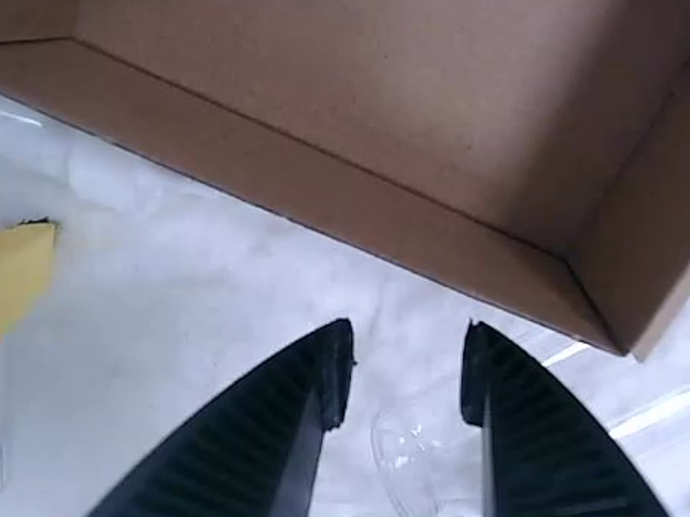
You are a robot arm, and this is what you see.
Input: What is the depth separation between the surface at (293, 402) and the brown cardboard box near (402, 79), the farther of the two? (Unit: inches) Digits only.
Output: 2.3
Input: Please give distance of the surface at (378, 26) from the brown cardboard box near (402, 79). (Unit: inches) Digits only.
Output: 0.6
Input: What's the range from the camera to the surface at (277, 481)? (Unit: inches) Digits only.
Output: 3.8
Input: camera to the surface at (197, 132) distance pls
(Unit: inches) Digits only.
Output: 6.3
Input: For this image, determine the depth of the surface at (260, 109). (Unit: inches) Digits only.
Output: 7.1
